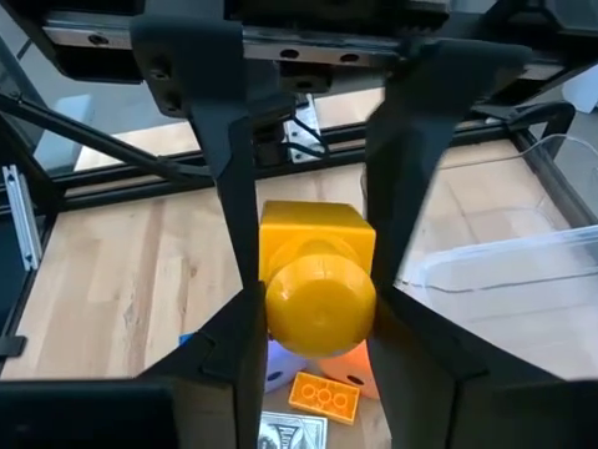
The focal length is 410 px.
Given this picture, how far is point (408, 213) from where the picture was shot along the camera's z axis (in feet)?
0.404

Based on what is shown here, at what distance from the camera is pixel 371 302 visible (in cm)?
9.3

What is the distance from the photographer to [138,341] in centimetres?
47.2

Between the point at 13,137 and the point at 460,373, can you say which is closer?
the point at 460,373

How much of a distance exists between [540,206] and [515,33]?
18.68 inches

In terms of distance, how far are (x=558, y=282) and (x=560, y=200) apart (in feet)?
0.395

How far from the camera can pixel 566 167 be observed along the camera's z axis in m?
0.546

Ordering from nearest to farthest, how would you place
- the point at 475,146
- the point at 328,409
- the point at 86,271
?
the point at 328,409 < the point at 86,271 < the point at 475,146

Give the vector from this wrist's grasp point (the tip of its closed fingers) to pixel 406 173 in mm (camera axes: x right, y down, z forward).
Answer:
(28, -34, 13)

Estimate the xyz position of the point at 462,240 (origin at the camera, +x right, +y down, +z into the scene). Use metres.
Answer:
(0.205, 0.020, 0.519)

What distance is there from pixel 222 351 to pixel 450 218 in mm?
523

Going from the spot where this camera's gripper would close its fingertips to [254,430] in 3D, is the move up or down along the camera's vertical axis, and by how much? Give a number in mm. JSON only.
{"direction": "down", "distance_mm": 21}

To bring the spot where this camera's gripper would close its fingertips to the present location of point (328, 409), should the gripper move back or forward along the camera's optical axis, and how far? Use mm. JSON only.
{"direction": "forward", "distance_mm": 277}

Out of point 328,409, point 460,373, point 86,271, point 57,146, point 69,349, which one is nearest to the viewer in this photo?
point 460,373

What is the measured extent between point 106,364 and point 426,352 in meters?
0.482

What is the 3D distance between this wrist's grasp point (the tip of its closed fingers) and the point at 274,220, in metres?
0.023

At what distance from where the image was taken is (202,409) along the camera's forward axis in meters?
0.044

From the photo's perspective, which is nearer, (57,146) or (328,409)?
(328,409)

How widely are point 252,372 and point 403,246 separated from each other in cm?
6.8

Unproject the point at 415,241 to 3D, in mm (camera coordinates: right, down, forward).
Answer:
(148, 22, 525)

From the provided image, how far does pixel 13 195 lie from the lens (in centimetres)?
55.1

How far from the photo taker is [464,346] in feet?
0.224

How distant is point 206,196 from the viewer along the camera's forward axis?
0.619m

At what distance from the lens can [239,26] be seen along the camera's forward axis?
103mm

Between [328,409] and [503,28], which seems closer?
[503,28]

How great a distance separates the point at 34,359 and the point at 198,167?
0.339 meters

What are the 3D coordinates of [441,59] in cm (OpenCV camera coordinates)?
(4.0, -4.7, 11.6)
